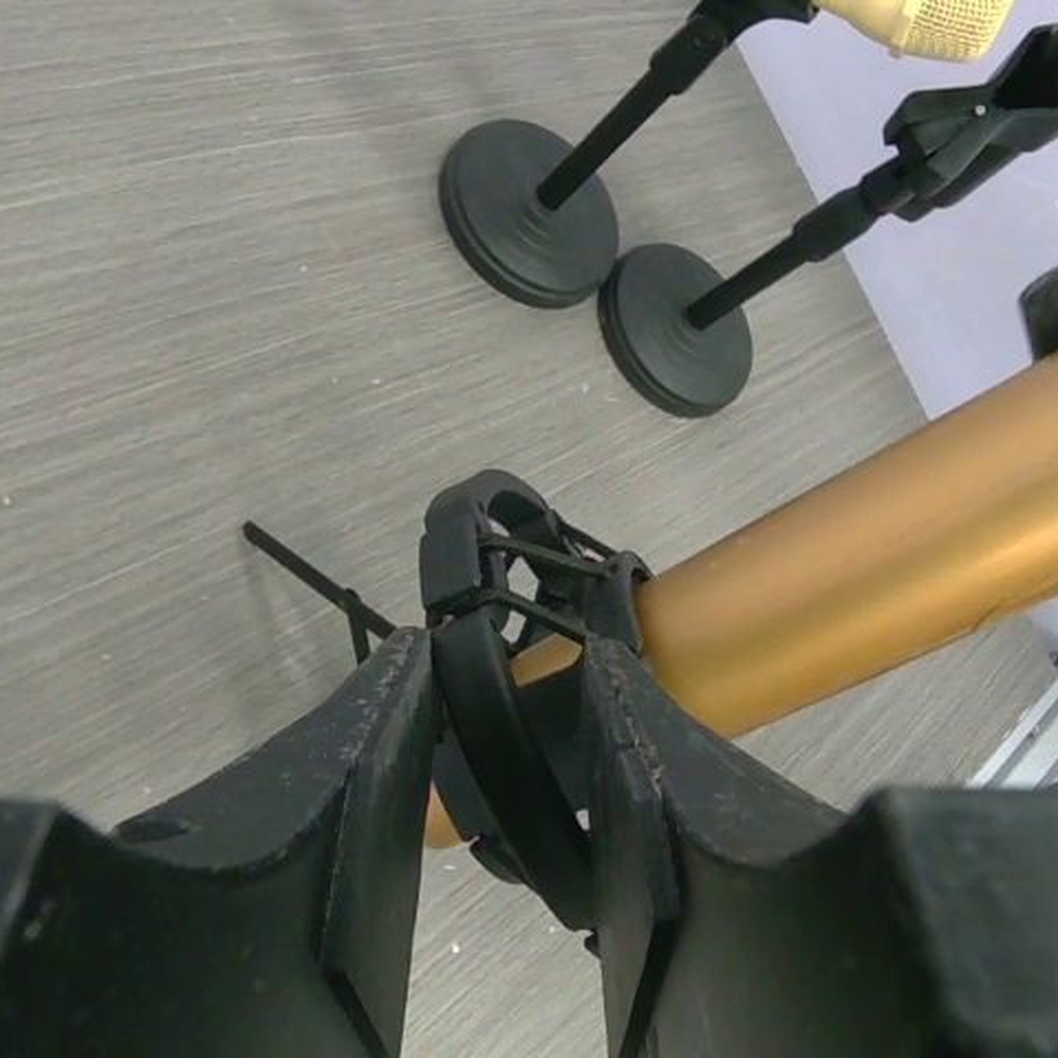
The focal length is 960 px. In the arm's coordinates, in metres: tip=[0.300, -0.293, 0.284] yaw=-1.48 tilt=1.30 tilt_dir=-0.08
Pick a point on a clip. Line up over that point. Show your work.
Clip: at (501, 578)
Where the gripper would land: (503, 648)
Gap right in the image ≈ 0.002 m
Gap up in the image ≈ 0.014 m
Image right, in the arm's axes = (cos(yaw), sin(yaw)) = (cos(-1.48), sin(-1.48)) = (0.091, -0.996)
Image up, in the arm's axes = (-sin(yaw), cos(yaw)) = (0.996, 0.091)
Move = gap right * image right + gap up * image up = 0.002 * (0.091, -0.996) + 0.014 * (0.996, 0.091) = (0.014, -0.001) m
Goal = tip + move = (0.300, -0.293) + (0.014, -0.001) = (0.314, -0.294) m
Length of the move = sqrt(0.014^2 + (-0.001)^2) = 0.014 m
Lined up to begin with (within 0.02 m)? 0.014 < 0.02, so yes
